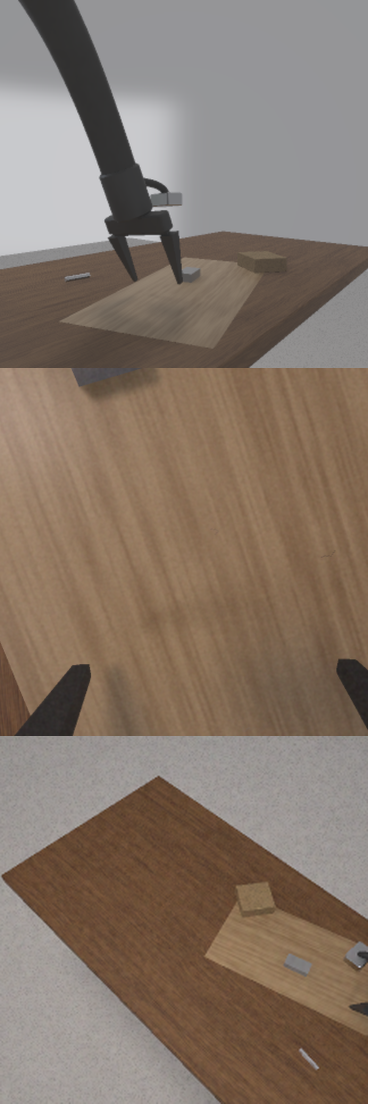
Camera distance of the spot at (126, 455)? Depth: 14.6 centimetres.
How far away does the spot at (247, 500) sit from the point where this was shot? 15.4 centimetres or so.
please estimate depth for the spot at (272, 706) 16.0 centimetres from the camera.
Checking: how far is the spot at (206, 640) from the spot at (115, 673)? Close to 4.5 centimetres.
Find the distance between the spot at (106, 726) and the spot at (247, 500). Straight line: 12.3 centimetres.
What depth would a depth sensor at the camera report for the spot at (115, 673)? It's 14.9 centimetres away.
